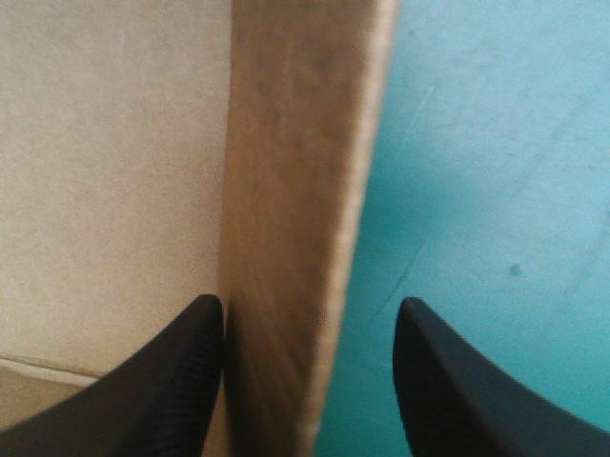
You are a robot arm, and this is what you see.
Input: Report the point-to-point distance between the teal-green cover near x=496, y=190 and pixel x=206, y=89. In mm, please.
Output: 100mm
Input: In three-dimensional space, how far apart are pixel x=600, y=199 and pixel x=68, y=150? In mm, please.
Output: 177mm
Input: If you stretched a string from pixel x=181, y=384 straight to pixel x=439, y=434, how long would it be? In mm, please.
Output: 49mm
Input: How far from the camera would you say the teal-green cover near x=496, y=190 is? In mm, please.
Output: 154mm
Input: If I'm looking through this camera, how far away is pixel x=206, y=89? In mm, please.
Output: 153mm
